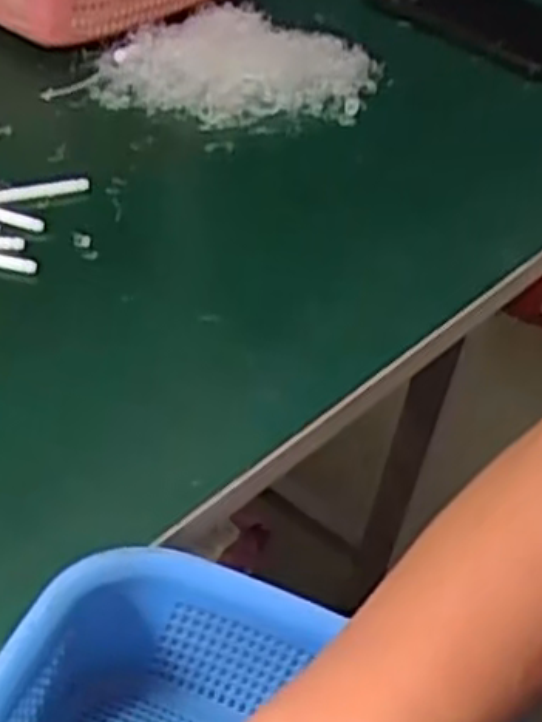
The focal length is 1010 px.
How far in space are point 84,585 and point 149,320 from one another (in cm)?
16.4

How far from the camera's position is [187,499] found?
41.5 cm

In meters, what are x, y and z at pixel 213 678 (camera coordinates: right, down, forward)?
(-0.023, 0.133, 0.409)

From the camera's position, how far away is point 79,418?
44.5 centimetres

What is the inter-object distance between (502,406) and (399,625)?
128.7 cm

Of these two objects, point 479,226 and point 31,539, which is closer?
point 31,539

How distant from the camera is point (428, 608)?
349mm

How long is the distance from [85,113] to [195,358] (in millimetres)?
228

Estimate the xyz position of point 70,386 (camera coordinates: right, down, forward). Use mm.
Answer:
(-93, 12, 461)

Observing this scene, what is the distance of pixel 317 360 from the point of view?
49.2cm

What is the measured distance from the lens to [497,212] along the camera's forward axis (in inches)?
23.17

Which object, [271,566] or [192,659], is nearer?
[192,659]

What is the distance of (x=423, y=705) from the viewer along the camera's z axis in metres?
0.324

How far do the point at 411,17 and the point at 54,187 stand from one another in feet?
0.989

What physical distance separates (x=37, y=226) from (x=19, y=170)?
0.203 feet

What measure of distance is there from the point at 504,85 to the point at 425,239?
0.185 meters

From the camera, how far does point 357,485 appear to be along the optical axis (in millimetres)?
1132

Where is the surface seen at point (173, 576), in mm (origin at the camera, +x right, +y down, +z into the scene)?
(-38, 84, 384)

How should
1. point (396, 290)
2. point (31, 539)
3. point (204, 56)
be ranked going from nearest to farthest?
1. point (31, 539)
2. point (396, 290)
3. point (204, 56)

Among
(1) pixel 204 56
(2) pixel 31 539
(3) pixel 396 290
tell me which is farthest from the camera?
(1) pixel 204 56

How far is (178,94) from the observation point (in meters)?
0.641

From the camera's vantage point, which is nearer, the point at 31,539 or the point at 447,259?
the point at 31,539

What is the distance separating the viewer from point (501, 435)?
1.595m
